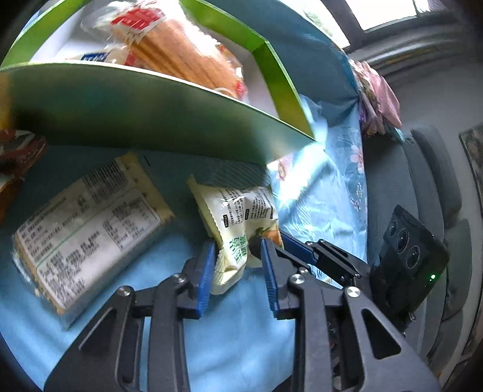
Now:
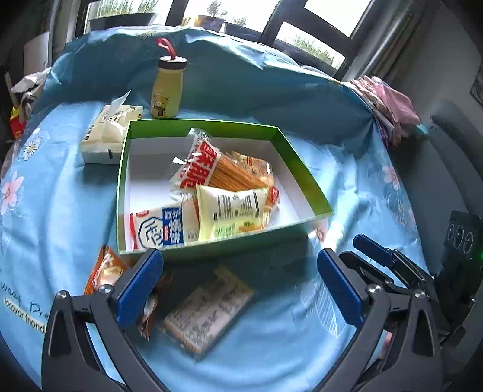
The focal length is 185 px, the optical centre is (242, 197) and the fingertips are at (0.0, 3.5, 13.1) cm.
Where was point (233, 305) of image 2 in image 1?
[131, 231]
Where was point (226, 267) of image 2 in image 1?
[137, 157]
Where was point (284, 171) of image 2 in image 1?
[258, 84]
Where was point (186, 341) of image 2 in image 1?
[41, 285]
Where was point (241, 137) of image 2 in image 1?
[221, 32]
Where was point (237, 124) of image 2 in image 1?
[224, 16]
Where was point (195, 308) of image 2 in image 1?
[62, 219]
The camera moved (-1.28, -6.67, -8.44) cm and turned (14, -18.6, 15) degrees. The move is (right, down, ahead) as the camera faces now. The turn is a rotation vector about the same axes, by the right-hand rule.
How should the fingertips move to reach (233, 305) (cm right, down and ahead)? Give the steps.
In image 1: (131, 231)
Lens distortion: too large to triangulate
Depth ≈ 17.9 cm
Right of the camera ≈ -1.0 cm
Down from the camera ≈ 12.0 cm
Offset = (right, down, depth) - fingertips = (-1.0, 12.0, 17.9) - (0.0, 3.5, 13.1) = (-1.0, 8.5, 4.8) cm
Would closing now pinch that exact spot? no
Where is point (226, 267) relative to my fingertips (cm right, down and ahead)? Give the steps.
In image 1: (137, 157)
Lens distortion: too large to triangulate
Depth ≈ 20.8 cm
Right of the camera ≈ -1.9 cm
Down from the camera ≈ 8.3 cm
Offset = (right, down, depth) - fingertips = (-1.9, 8.3, 20.8) - (0.0, 3.5, 13.1) = (-1.9, 4.8, 7.7) cm
Would closing now pinch that exact spot? no
